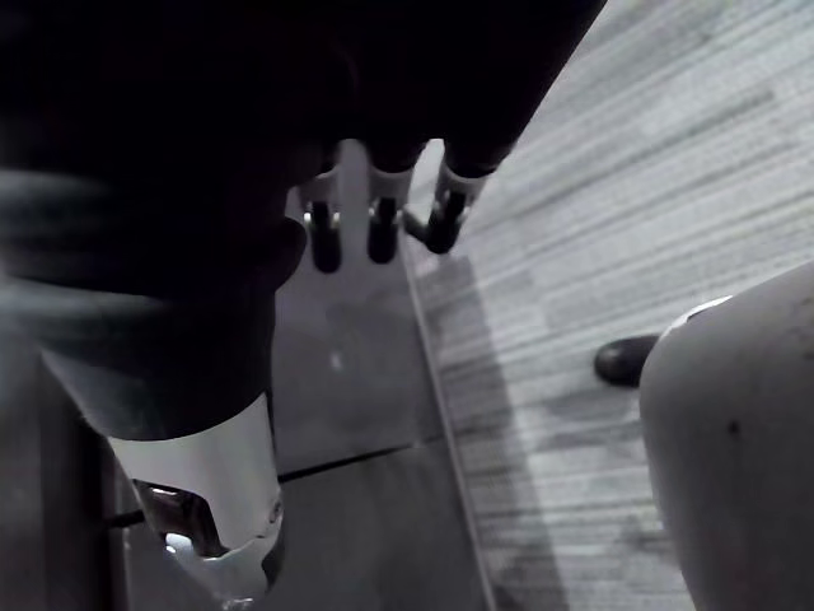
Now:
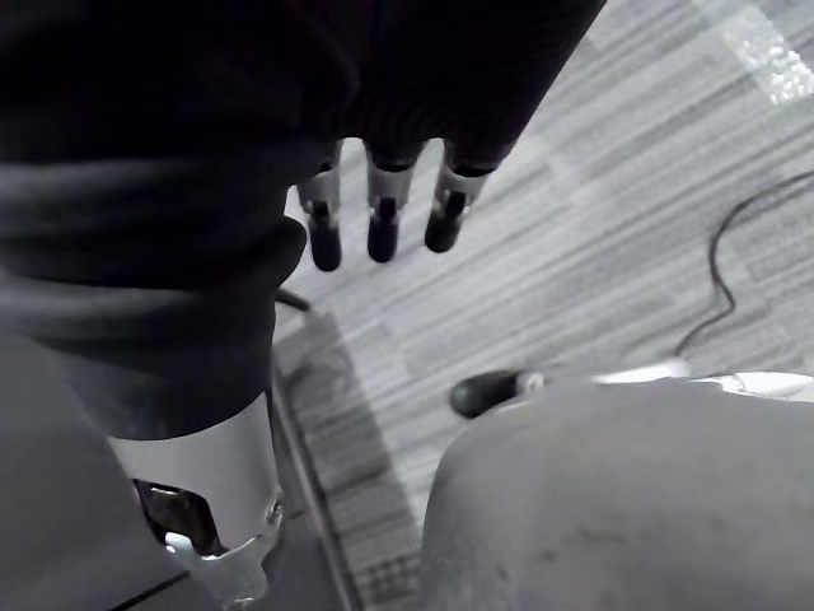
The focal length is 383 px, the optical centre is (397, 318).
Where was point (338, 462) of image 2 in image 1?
[456, 409]
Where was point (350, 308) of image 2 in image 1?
[489, 253]
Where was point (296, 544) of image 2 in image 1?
[433, 467]
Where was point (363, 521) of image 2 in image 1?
[477, 468]
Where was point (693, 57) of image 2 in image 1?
out of view
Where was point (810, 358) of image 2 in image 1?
out of view
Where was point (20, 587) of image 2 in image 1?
hidden
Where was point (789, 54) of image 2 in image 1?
out of view
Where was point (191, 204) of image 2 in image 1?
on the gripper
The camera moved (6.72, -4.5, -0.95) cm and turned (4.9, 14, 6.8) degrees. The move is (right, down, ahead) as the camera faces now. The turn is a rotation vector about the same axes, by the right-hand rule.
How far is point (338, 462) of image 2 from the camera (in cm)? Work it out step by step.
Match in image 1: (456, 409)
Lens distortion: small
Corrected for the turn = (456, 409) rotated by (-4.9, -14, -6.8) degrees = (375, 441)
Disparity in x = 375 − 338 = 37 px
Pixels from centre = 375 − 397 = -22 px
Depth = (focal length × move right − pixels from centre × move ahead) ÷ disparity = (383 × 6.72 − (-22) × (-0.95)) ÷ 37 = (2573.76 − 20.9) ÷ 37 = 2552.86 ÷ 37 = 69.0 cm
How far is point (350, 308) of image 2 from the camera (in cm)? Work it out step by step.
Match in image 1: (489, 253)
Lens distortion: small
Corrected for the turn = (489, 253) rotated by (-4.9, -14, -6.8) degrees = (387, 283)
Disparity in x = 387 − 350 = 37 px
Pixels from centre = 387 − 397 = -10 px
Depth = (focal length × move right − pixels from centre × move ahead) ÷ disparity = (383 × 6.72 − (-10) × (-0.95)) ÷ 37 = (2573.76 − 9.5) ÷ 37 = 2564.26 ÷ 37 = 69.3 cm
